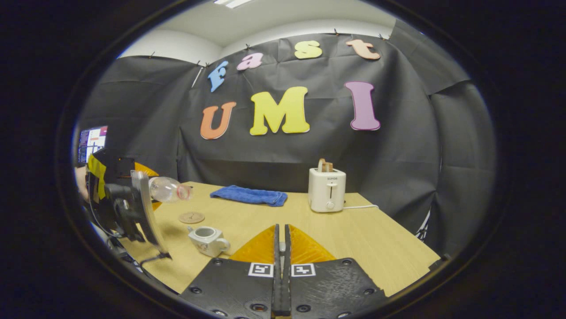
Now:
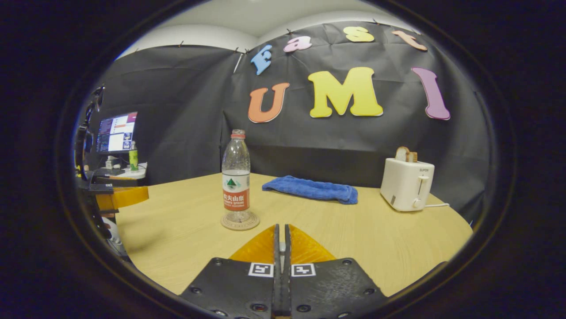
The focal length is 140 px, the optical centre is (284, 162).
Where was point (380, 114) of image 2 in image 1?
[306, 130]
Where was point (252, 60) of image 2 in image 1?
[209, 76]
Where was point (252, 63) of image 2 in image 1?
[208, 79]
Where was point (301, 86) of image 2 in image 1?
[245, 105]
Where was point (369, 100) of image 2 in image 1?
[299, 119]
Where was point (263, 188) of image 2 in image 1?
[211, 195]
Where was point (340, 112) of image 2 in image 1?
[274, 130]
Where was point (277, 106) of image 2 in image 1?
[224, 124]
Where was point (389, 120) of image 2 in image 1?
[314, 135]
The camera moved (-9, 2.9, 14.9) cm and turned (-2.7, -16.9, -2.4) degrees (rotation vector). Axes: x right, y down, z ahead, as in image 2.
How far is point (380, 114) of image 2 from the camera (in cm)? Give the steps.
Match in image 1: (306, 130)
Lens distortion: too large to triangulate
Depth ≈ 45.7 cm
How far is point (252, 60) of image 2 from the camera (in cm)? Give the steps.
Match in image 1: (209, 76)
Lens distortion: too large to triangulate
Depth ≈ 89.1 cm
